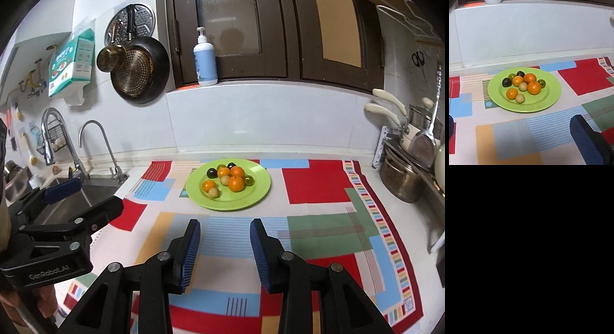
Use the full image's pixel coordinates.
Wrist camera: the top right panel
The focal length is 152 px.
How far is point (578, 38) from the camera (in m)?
0.56
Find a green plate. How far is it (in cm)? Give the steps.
Pixel: (550, 96)
Edges: (488, 89), (561, 91)
Apparent size = sqrt((561 - 488)**2 + (91 - 89)**2) = 73 px
Real size ~ 21.6 cm
Depth = focal length * real size / apparent size = 152 * 21.6 / 73 = 45.0 cm
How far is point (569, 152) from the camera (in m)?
0.27
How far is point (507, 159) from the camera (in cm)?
27.3
